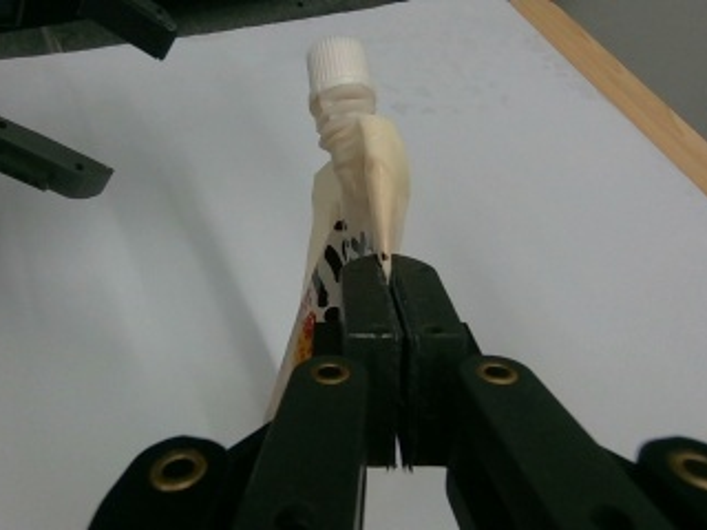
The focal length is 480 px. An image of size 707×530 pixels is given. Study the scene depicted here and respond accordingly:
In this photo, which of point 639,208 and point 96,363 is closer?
point 96,363

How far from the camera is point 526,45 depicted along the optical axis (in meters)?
0.429

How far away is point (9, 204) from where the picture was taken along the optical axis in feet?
0.867

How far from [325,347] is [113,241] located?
221 millimetres

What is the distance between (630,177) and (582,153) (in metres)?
0.039

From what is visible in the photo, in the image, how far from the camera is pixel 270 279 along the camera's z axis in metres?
0.267

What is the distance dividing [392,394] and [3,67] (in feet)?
1.234

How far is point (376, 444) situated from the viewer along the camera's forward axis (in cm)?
7.9

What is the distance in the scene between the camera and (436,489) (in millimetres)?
222

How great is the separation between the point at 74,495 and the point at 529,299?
0.251 m

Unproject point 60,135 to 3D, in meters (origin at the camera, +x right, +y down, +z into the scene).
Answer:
(-0.184, -0.081, 0.296)

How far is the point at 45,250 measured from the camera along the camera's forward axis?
0.253 meters

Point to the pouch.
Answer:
(361, 166)

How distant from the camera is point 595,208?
13.21 inches

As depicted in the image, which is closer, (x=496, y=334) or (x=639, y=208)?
(x=496, y=334)

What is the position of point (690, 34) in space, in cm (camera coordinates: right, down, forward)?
(83.5, -57.3, 120.3)

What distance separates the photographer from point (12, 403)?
211 millimetres

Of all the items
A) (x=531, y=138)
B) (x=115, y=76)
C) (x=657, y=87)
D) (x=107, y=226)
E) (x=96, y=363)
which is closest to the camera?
(x=96, y=363)
